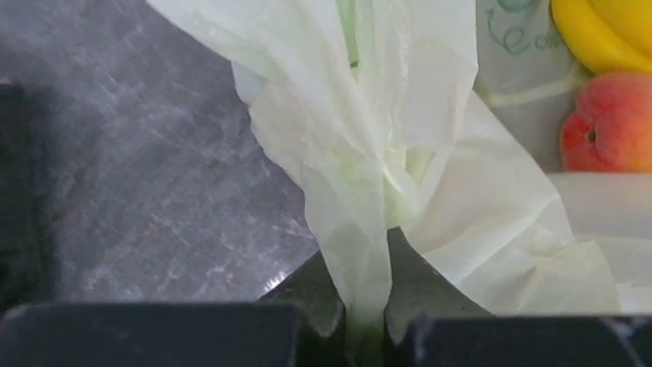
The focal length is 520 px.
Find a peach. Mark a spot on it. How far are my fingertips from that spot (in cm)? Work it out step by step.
Where the fingertips would meet: pixel (368, 213), depth ≈ 14.9 cm
Peach: pixel (630, 125), depth ≈ 29.3 cm
Ahead = object depth - fingertip depth = 29.3 - 14.9 = 14.4 cm
Right of the fingertips ≈ 14.8 cm
Down from the fingertips ≈ -3.2 cm
Total distance = sqrt(ahead^2 + right^2 + down^2) = sqrt(14.4^2 + 14.8^2 + (-3.2)^2) = 20.9 cm
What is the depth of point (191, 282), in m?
0.343
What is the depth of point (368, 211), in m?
0.103
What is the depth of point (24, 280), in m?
0.299
